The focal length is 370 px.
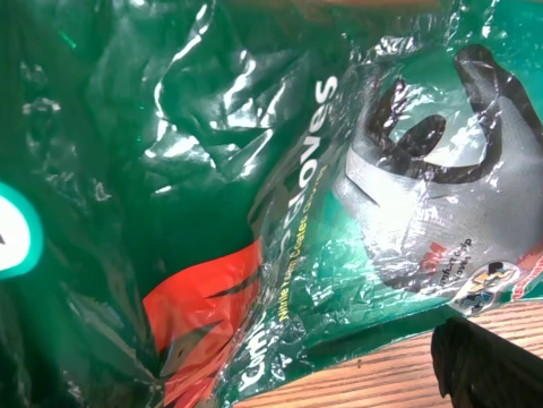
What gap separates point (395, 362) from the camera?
188 millimetres

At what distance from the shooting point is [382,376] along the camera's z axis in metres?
0.190

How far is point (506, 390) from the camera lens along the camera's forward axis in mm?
74

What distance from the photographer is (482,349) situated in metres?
0.080

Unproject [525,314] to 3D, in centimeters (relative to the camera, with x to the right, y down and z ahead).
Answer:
(13.9, 6.0, 19.9)

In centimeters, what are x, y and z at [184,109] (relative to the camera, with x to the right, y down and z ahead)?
(-2.1, -2.3, 8.9)

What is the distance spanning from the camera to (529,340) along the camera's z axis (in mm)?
209

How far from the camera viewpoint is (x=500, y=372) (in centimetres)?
7.4

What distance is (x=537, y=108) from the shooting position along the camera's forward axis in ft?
0.412

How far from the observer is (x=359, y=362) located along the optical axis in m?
0.182

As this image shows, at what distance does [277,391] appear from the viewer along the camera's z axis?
0.578 feet
